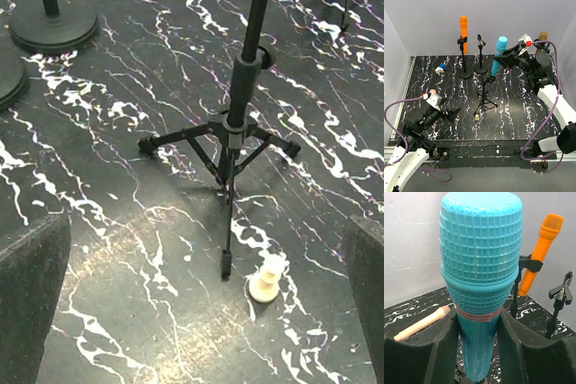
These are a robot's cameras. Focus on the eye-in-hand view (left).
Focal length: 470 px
Q: What forward distance along the approach axis separates the fingertips from the beige peg seen at (264, 279) (millimeters)? Digits only.
A: 92
Q: how far sideways is the beige peg seen at (264, 279) from the tool tip
In millimeters, please. Digits only. Count right as positive.
A: +44
